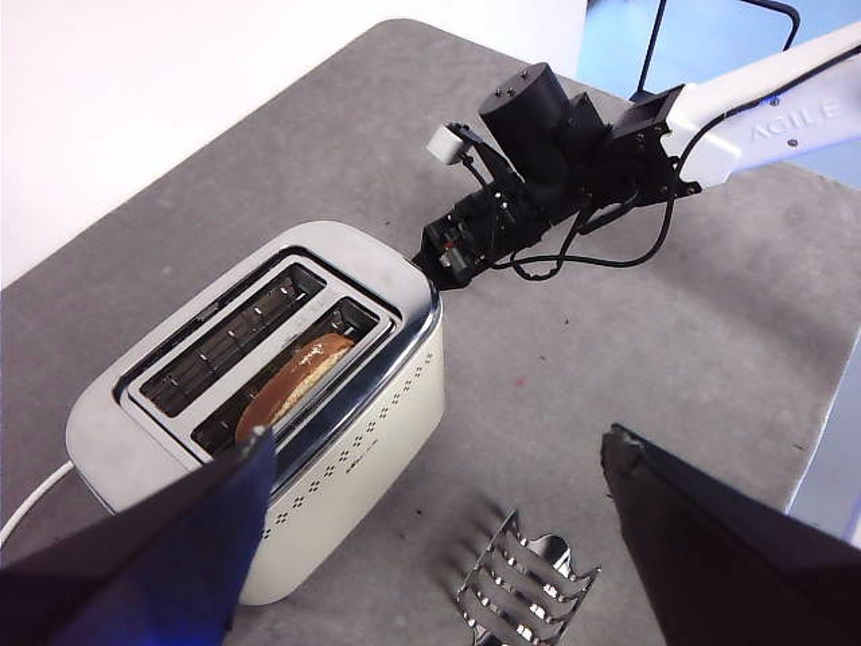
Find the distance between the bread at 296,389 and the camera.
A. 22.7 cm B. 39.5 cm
B.
